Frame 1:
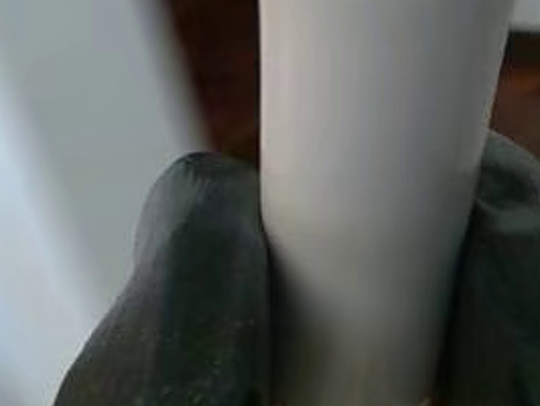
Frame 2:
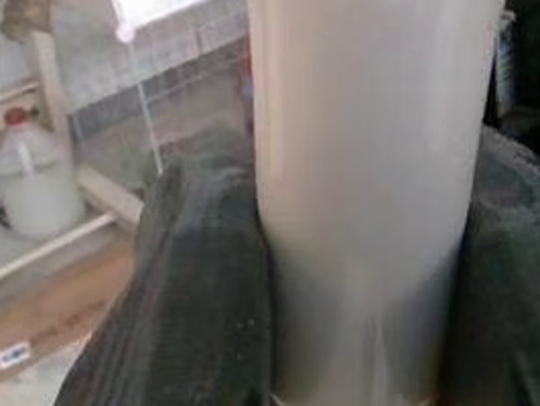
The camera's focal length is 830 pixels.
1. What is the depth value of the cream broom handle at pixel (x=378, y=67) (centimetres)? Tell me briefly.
It's 6.4 cm away.
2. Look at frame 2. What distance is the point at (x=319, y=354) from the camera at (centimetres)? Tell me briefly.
Maybe 8.3 cm.
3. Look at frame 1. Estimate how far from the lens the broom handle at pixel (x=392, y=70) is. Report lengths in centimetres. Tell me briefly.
It's roughly 6.4 cm from the lens.
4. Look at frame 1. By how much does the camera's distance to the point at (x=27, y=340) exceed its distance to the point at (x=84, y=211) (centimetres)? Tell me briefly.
The point at (x=27, y=340) is farther by 19.8 cm.
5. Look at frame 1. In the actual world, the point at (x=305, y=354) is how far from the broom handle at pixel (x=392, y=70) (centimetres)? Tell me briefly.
I'd say 3.2 cm.
